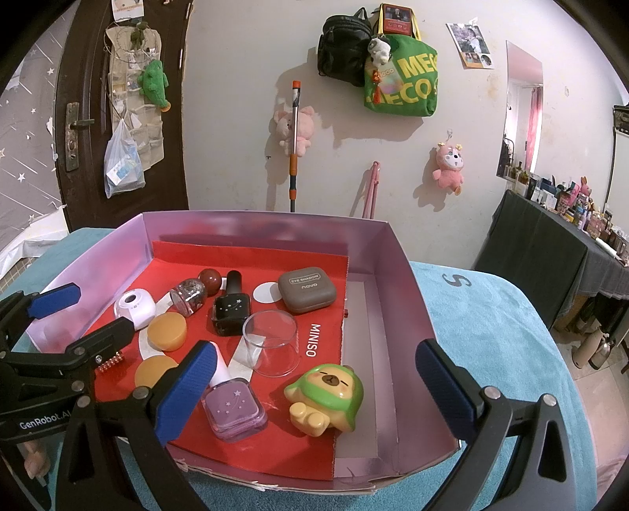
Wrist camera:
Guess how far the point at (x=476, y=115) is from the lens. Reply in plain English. It's about 0.800 m away.
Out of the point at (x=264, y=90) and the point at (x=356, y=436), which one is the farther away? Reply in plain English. That's the point at (x=264, y=90).
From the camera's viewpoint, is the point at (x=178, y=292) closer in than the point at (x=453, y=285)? yes
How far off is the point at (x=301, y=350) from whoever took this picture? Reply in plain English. I'd say 0.182 m.
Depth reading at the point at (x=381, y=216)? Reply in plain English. Approximately 1.195 m.
